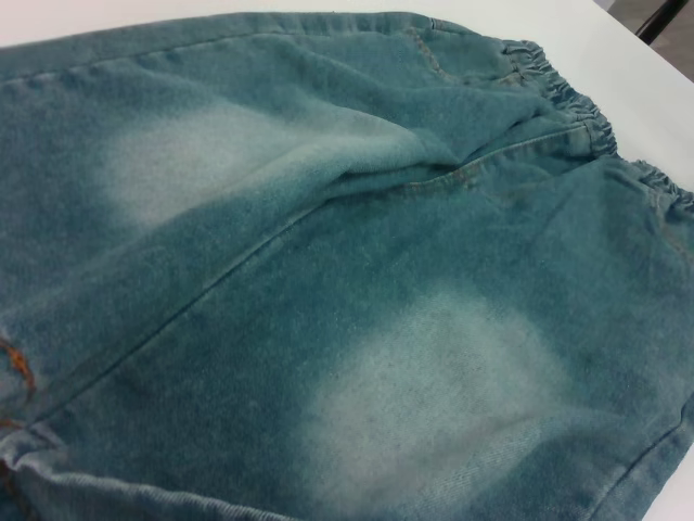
Q1. Point (x=566, y=183) to the waist at pixel (x=575, y=103), how far (meters)? Reply in plain English.
A1. My estimate is 0.108 m.

Q2. is the waist at pixel (x=575, y=103) behind the legs at pixel (x=326, y=272) depth-wise
(yes/no)
A2. yes

Q3. What's the front-to-back distance from point (x=217, y=199) to point (x=566, y=183), relative to the camera (meters)? Reply in plain English.
A3. 0.164 m farther.

Q4. How far is point (x=25, y=440) from me, looking through this camera (meters)? Reply in plain English.
A4. It's 0.208 m away.

Q5. I want to know how far the legs at pixel (x=326, y=272) is from point (x=538, y=163). I need it in meters. Reply in plain English.
A5. It comes to 0.215 m.

Q6. For this image, is the camera closer to point (x=81, y=440) or not, when compared with point (x=538, y=163)? (yes/no)
A6. yes

Q7. Report the depth value at point (x=448, y=402). I need it in meters. Reply in plain English.
A7. I'd estimate 0.290 m.

Q8. the camera and point (x=324, y=368) less than 0.4 m apart? (yes/no)
A8. yes

